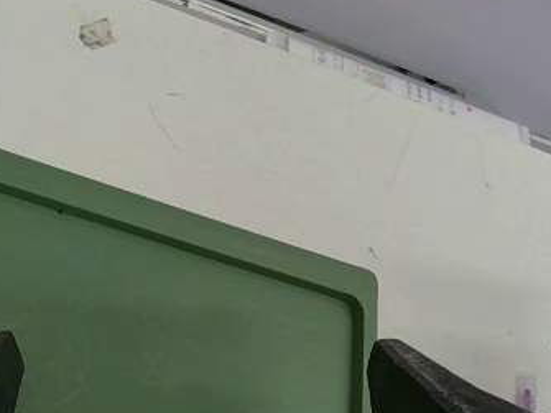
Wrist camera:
Q: Tell me how far it is between the spot at (400, 196) and the spot at (87, 260).
1: 432 millimetres
2: 777 millimetres
A: 1
Q: Is the spot at (321, 296) more in the foreground than the spot at (12, 328)?
1: Yes
2: No
A: 2
Q: what is distance of the spot at (431, 387) to the camera
1: 109 millimetres
2: 75 millimetres
3: 52 millimetres
4: 157 millimetres
A: 1
Q: please estimate depth for the spot at (400, 196)
1: 568 millimetres
2: 819 millimetres
3: 393 millimetres
A: 1
Q: Depth order question: does the spot at (344, 68) come after the spot at (13, 175) going away from the camera?
1: No
2: Yes
A: 2
Q: Could you estimate how far the spot at (87, 260) is from the camera?
1: 164 millimetres
2: 260 millimetres
A: 1
Q: I need the actual distance from the spot at (13, 175) to the spot at (431, 387), not the on-screen one.
1: 169 millimetres
2: 111 millimetres
A: 2
Q: What's the spatial distance between the spot at (12, 328) and the spot at (321, 296)?
1: 24 millimetres
2: 179 millimetres
3: 48 millimetres
4: 92 millimetres
A: 4
